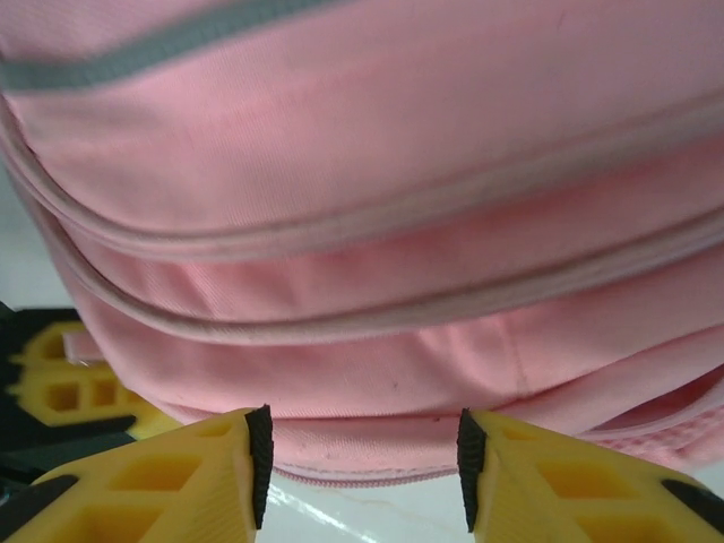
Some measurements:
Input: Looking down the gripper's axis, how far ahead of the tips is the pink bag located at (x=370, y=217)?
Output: 0.037 meters
